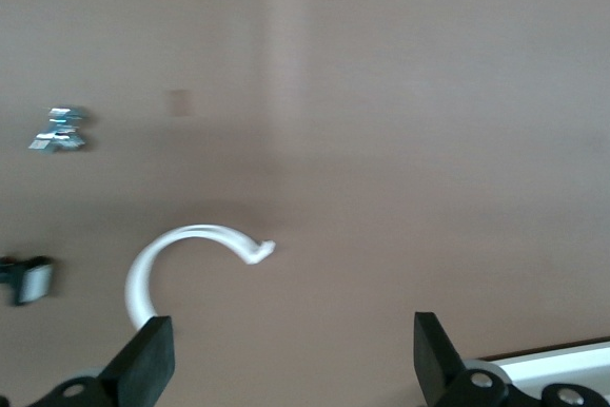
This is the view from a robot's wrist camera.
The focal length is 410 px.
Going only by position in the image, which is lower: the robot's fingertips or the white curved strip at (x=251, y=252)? In the image, the robot's fingertips appear lower than the white curved strip at (x=251, y=252).
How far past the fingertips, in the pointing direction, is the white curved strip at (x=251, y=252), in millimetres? Approximately 310 mm.
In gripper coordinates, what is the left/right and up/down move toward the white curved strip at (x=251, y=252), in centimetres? Go 7.2 cm left and 6.4 cm down.
